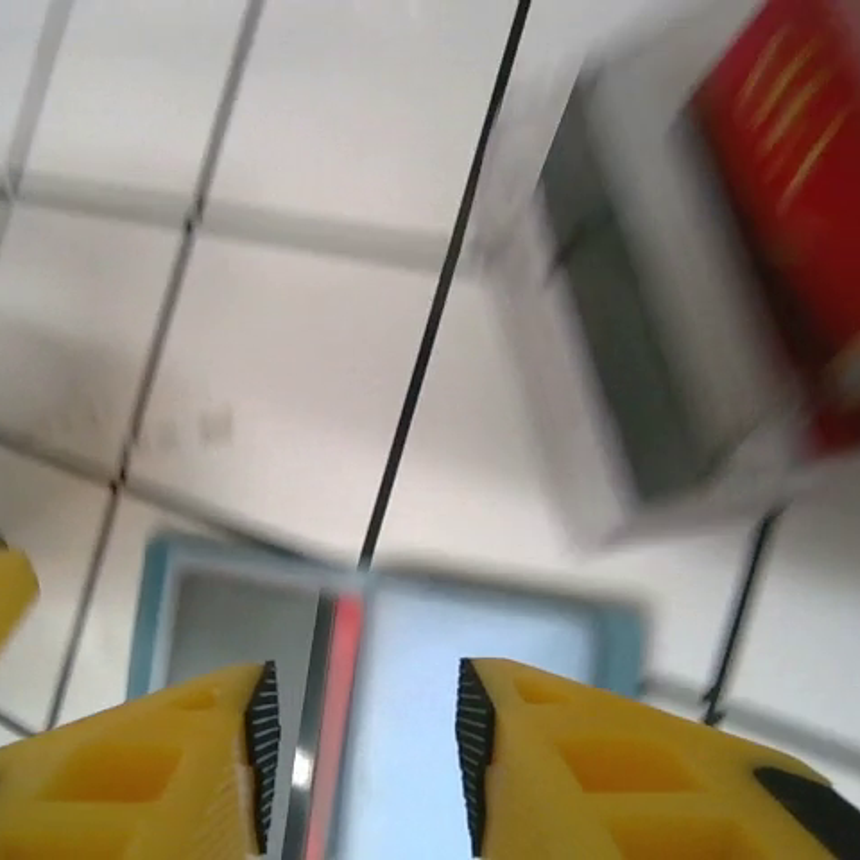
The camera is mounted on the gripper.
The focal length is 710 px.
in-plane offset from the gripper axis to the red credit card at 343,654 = left 5 millimetres, then down 77 millimetres
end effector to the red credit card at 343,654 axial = 89 millimetres
